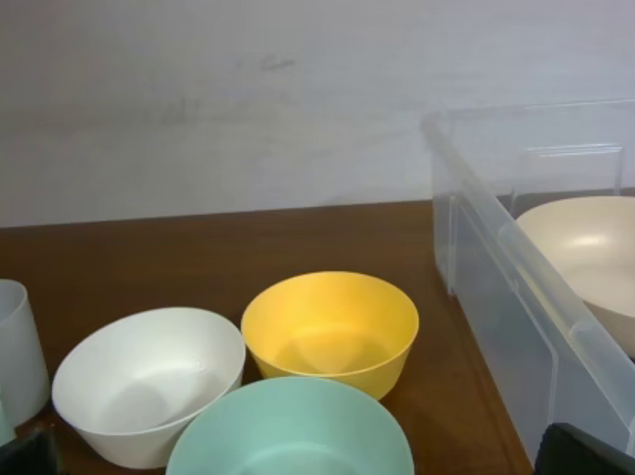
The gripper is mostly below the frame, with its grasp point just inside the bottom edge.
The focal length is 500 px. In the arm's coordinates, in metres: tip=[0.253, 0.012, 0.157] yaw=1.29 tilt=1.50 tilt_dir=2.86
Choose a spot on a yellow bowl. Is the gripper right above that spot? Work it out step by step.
Yellow bowl: pixel (332, 322)
Going straight down, the gripper lands: below the picture
Gap right in the picture ≈ 0.010 m
Gap up in the picture ≈ 0.260 m
Picture right, in the arm's axes = (cos(yaw), sin(yaw)) = (cos(1.29), sin(1.29)) = (0.277, 0.961)
Picture up, in the arm's axes = (-sin(yaw), cos(yaw)) = (-0.961, 0.277)
Move = gap right × picture right + gap up × picture up = 0.010 × (0.277, 0.961) + 0.260 × (-0.961, 0.277) = (-0.247, 0.082) m
New position = tip + move = (0.253, 0.012) + (-0.247, 0.082) = (0.006, 0.094) m
Distance to move = √((-0.247)² + 0.082²) = 0.260 m
Lined up (within 0.02 m)? 0.260 ≥ 0.02, so no
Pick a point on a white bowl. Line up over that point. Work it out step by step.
White bowl: pixel (155, 366)
Going straight down, the gripper lands: below the picture
Gap right in the picture ≈ -0.121 m
Gap up in the picture ≈ 0.217 m
Picture right, in the arm's axes = (cos(yaw), sin(yaw)) = (cos(1.29), sin(1.29)) = (0.277, 0.961)
Picture up, in the arm's axes = (-sin(yaw), cos(yaw)) = (-0.961, 0.277)
Move = gap right × picture right + gap up × picture up = -0.121 × (0.277, 0.961) + 0.217 × (-0.961, 0.277) = (-0.242, -0.056) m
New position = tip + move = (0.253, 0.012) + (-0.242, -0.056) = (0.011, -0.044) m
Distance to move = √((-0.242)² + (-0.056)²) = 0.248 m
Lined up to begin with (within 0.02 m)? 0.248 ≥ 0.02, so no
